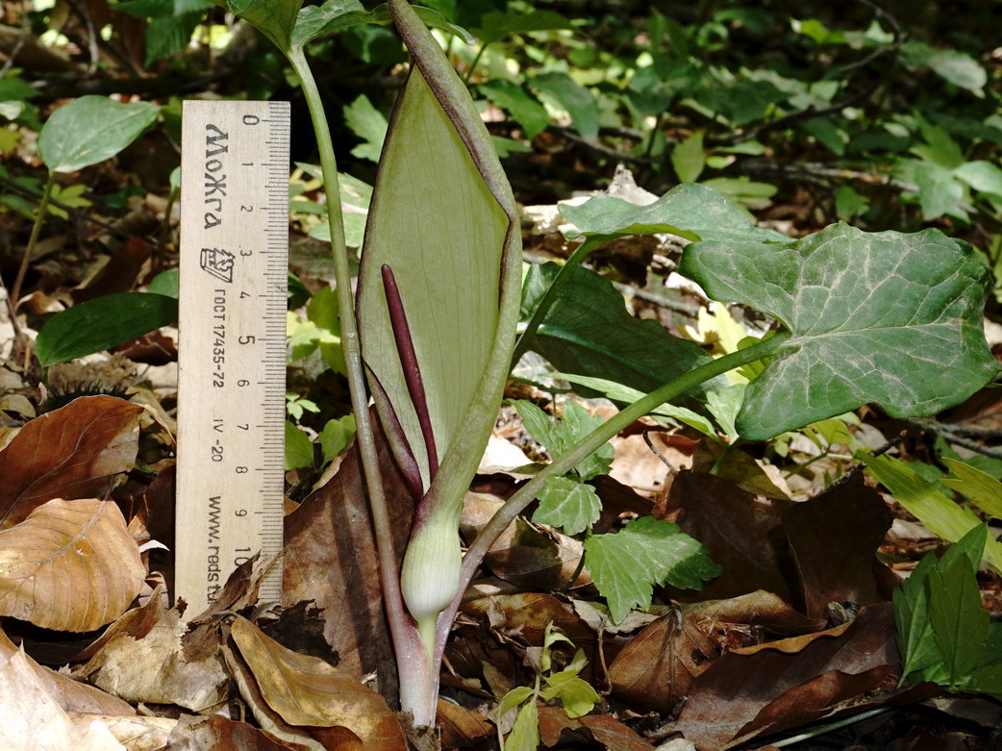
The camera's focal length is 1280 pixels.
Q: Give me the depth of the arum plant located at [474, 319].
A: approx. 288 mm
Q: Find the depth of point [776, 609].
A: approx. 308 mm
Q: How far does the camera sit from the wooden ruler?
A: approx. 300 mm
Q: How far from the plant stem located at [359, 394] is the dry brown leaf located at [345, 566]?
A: approx. 41 mm
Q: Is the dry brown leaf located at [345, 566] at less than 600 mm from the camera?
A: yes
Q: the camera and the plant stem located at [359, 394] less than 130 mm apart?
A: no
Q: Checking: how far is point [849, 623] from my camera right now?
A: approx. 297 mm
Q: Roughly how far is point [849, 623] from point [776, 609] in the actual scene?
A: approx. 18 mm
